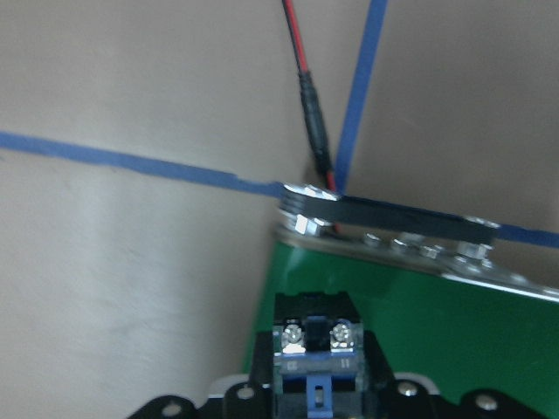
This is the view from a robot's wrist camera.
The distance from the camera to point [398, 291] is 18.8 centimeters.
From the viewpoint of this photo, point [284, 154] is 24.5 centimeters away.
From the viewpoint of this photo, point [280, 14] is 23.2 centimeters away.
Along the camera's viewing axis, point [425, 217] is 20.0 centimeters out.
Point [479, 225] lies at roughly 21.5 centimeters from the camera.
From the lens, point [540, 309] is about 19.4 centimeters away.
